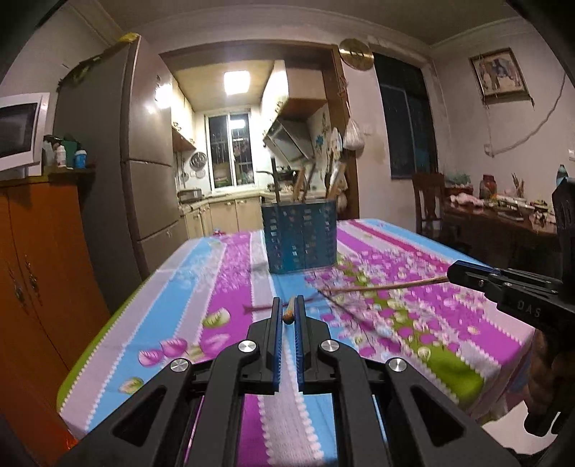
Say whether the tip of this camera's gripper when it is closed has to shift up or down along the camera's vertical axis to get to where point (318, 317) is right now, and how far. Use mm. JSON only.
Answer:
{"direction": "down", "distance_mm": 67}

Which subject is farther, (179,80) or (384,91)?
(179,80)

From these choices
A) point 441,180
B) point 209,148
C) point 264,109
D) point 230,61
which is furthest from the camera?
point 209,148

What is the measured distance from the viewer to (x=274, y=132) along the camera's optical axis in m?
2.66

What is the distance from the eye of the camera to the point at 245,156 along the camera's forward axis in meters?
3.54

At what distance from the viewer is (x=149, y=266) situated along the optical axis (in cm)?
83.8

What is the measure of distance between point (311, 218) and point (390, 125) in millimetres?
1833

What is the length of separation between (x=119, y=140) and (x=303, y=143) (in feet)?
6.71

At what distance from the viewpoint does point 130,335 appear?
10.16 inches

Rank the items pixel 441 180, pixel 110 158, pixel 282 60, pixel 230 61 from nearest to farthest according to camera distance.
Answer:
pixel 110 158, pixel 230 61, pixel 282 60, pixel 441 180

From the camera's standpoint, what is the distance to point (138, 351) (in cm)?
22.7

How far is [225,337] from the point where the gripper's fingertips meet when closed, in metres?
0.18

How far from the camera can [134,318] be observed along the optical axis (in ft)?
0.99

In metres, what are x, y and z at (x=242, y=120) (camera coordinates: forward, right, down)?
(3.348, -0.770, -2.149)

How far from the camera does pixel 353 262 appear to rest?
18.49 inches

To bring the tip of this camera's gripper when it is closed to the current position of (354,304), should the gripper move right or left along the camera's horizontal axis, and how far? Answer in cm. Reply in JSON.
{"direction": "right", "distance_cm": 10.3}

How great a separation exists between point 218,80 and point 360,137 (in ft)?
6.51

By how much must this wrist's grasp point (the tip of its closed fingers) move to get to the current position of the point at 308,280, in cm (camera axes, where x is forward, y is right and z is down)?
(27.9, 4.1, 3.3)

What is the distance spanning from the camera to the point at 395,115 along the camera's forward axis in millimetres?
1644

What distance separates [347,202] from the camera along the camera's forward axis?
5.705 feet

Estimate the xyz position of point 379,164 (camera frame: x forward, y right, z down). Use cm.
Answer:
(164.0, 77.1, -66.4)

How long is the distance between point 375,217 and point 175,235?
1513 mm

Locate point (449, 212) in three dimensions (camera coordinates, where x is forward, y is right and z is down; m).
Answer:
(0.975, 0.897, -0.180)

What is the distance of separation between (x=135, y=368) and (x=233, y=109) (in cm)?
395.2

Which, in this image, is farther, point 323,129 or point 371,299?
point 323,129

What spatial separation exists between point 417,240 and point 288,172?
1934 millimetres

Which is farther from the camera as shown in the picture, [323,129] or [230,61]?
[323,129]
